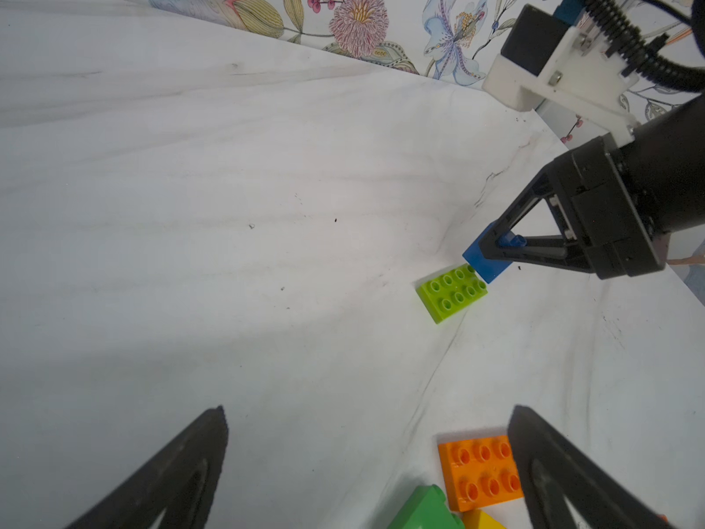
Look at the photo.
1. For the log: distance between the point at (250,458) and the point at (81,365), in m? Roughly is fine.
0.09 m
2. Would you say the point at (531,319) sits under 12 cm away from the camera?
no
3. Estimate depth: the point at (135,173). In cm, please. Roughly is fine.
21 cm
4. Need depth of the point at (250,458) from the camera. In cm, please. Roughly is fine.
15 cm
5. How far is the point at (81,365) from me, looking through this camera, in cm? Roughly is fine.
15 cm
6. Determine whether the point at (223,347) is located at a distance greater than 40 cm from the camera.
no
